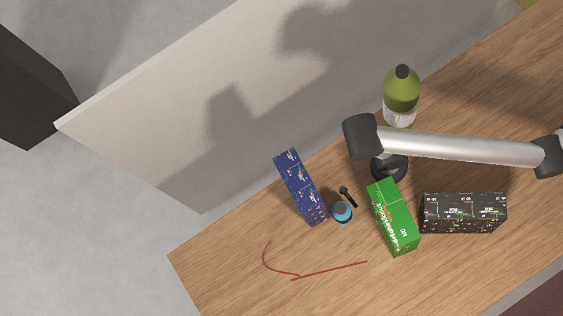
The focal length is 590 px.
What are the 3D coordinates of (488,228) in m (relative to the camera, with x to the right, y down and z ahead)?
(0.494, 0.168, 1.384)

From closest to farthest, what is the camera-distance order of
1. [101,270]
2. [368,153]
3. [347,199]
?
[368,153]
[347,199]
[101,270]

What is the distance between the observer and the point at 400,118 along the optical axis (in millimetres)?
1459

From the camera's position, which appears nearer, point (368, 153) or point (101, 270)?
point (368, 153)

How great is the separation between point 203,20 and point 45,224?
3.870 ft

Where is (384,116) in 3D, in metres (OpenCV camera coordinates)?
(0.270, -0.108, 1.525)

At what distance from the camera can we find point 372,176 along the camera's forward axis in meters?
1.544

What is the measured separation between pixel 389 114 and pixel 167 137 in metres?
0.703

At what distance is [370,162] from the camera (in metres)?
1.527

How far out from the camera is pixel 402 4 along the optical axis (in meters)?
1.959

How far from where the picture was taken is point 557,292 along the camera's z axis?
68.79 inches

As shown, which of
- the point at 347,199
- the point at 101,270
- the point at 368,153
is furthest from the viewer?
the point at 101,270

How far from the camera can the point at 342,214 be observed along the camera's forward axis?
144.5 centimetres

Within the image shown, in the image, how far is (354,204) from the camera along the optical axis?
1523 millimetres

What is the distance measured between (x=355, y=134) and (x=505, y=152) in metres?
0.336

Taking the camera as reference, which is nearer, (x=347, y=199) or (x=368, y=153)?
(x=368, y=153)

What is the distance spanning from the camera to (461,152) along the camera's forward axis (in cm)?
125.4

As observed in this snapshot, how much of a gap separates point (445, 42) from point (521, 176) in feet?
3.836

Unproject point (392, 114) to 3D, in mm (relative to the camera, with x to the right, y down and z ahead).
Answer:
(276, -108, 1448)

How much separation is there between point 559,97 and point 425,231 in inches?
20.18

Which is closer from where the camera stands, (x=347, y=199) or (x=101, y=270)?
(x=347, y=199)

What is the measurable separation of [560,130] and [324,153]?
588mm

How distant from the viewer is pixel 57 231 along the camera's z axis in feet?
8.699
